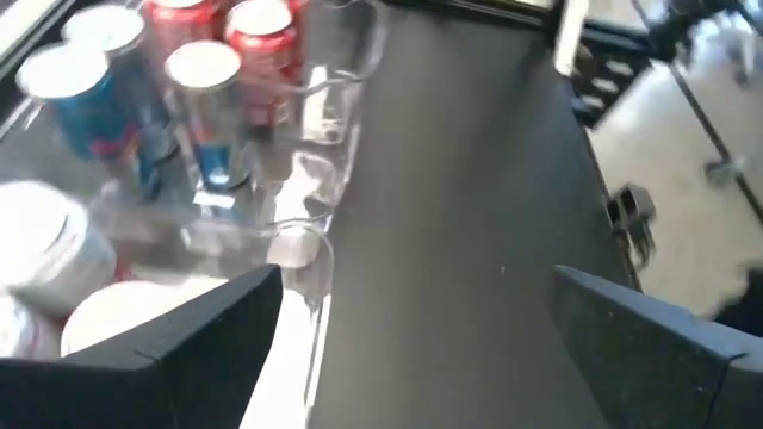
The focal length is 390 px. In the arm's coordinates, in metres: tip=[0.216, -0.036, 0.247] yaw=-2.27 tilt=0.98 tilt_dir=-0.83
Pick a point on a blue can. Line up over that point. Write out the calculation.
Blue can: at (64, 78)
Going straight down, the gripper lands at: (337, 420)
Offset right in the picture ~ -0.221 m
Offset up in the picture ~ 0.192 m
Picture right, in the arm's axes = (cos(yaw), sin(yaw)) = (cos(-2.27), sin(-2.27)) = (-0.644, -0.765)
Picture up, in the arm's axes = (-sin(yaw), cos(yaw)) = (0.765, -0.644)
Move = offset right * picture right + offset up * picture up = -0.221 * (-0.644, -0.765) + 0.192 * (0.765, -0.644) = (0.289, 0.045) m
Target = tip + move = (0.216, -0.036) + (0.289, 0.045) = (0.505, 0.009) m
Length of the move = sqrt(0.289**2 + 0.045**2) = 0.292 m
Lined up before moving (within 0.02 m)? 0.292 >= 0.02, so no
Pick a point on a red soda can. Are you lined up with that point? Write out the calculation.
Red soda can: at (260, 31)
Going straight down, the gripper lands at: (337, 420)
Offset right in the picture ~ -0.108 m
Offset up in the picture ~ 0.307 m
Picture right, in the arm's axes = (cos(yaw), sin(yaw)) = (cos(-2.27), sin(-2.27)) = (-0.644, -0.765)
Picture up, in the arm's axes = (-sin(yaw), cos(yaw)) = (0.765, -0.644)
Move = offset right * picture right + offset up * picture up = -0.108 * (-0.644, -0.765) + 0.307 * (0.765, -0.644) = (0.304, -0.115) m
Target = tip + move = (0.216, -0.036) + (0.304, -0.115) = (0.520, -0.151) m
Length of the move = sqrt(0.304**2 + (-0.115)**2) = 0.325 m
Lined up (within 0.02 m)? 0.325 >= 0.02, so no
